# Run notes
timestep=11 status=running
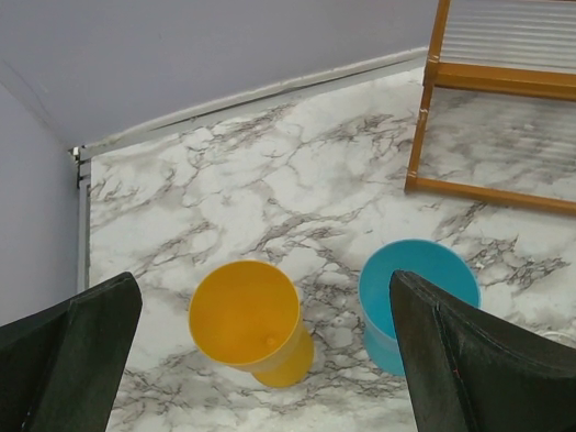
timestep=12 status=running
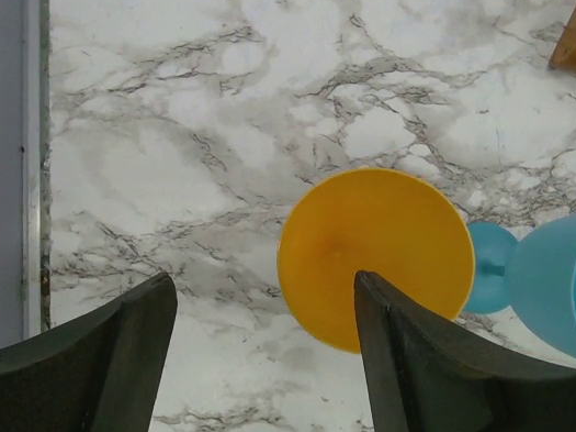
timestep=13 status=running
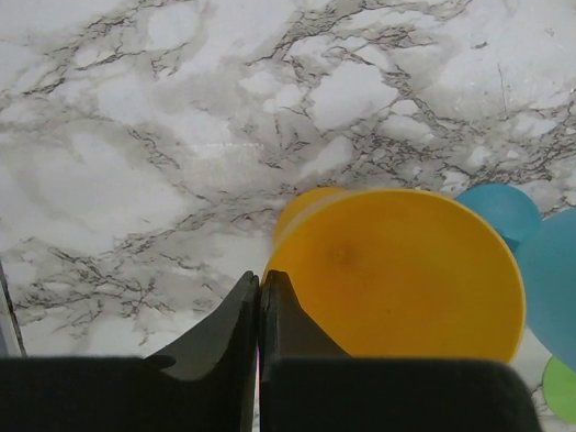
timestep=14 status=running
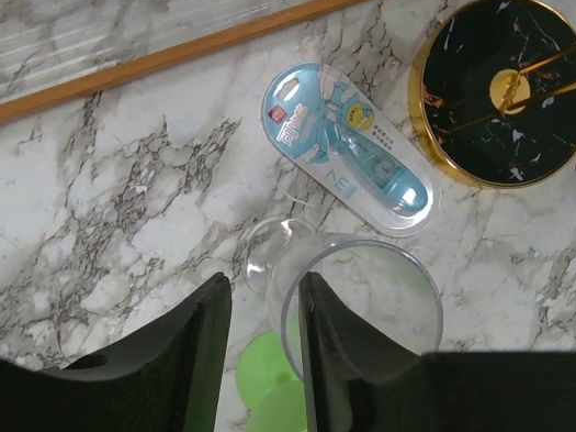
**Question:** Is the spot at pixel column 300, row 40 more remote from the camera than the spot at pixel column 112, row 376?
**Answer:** yes

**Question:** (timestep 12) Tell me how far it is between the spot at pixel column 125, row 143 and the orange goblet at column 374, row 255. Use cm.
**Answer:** Somewhere around 21.6 centimeters.

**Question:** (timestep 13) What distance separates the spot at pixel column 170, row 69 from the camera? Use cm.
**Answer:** Looks like 28.8 centimeters.

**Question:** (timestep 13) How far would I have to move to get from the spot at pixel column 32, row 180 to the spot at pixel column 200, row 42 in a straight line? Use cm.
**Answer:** Around 15.1 centimeters.

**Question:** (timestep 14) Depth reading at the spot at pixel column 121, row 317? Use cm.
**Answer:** Depth: 32.6 centimeters.

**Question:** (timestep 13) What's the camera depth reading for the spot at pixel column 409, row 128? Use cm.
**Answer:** Looks like 29.4 centimeters.

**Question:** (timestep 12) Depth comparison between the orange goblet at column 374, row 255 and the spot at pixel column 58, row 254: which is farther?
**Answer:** The spot at pixel column 58, row 254 is the more distant one.

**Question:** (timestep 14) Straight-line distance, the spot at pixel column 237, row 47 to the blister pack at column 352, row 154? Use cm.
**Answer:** Just about 12.2 centimeters.

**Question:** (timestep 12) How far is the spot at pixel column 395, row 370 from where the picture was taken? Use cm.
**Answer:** The depth is 9.6 centimeters.

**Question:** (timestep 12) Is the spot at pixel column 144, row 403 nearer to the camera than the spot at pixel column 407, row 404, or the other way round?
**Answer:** The spot at pixel column 407, row 404 is closest.

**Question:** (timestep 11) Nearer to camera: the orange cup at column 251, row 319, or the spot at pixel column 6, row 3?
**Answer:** I'd say the orange cup at column 251, row 319.

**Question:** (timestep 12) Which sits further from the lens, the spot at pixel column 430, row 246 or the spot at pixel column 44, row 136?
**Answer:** The spot at pixel column 44, row 136, it's more distant.

